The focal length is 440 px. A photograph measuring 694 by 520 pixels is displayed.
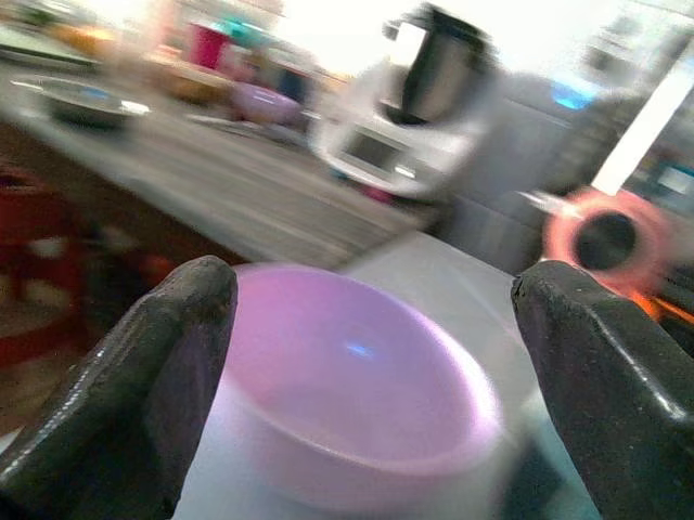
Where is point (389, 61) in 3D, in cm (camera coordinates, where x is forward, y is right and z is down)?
(84.8, 8.4, -37.6)

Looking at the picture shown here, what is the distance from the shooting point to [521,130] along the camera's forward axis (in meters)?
0.88

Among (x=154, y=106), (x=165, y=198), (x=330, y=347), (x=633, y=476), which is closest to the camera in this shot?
(x=633, y=476)

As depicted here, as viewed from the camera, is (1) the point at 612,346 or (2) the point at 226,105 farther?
(2) the point at 226,105

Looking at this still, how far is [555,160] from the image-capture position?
867 mm

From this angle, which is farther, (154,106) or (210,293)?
(154,106)

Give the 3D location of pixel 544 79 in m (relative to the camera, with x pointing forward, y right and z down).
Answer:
(0.836, 0.381, -0.337)

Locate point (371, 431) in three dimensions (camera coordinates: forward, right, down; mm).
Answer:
(248, 14, 100)

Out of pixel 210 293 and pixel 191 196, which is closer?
pixel 210 293

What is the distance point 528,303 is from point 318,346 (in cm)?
18.4

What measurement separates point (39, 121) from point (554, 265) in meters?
0.66

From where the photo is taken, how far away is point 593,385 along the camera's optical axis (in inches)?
2.79

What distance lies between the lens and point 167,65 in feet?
2.97

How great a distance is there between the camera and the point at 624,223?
551 millimetres

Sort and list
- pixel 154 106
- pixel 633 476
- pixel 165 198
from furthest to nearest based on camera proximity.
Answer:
pixel 154 106 → pixel 165 198 → pixel 633 476

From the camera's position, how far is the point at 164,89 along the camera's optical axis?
36.66 inches

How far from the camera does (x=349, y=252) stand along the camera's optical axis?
52.0cm

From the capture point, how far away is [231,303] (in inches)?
3.68

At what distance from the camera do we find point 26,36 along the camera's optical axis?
914 mm

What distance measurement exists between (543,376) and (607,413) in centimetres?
2.1

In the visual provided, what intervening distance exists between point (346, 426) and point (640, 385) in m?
0.21

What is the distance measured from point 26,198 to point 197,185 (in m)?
0.56

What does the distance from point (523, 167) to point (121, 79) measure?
837mm
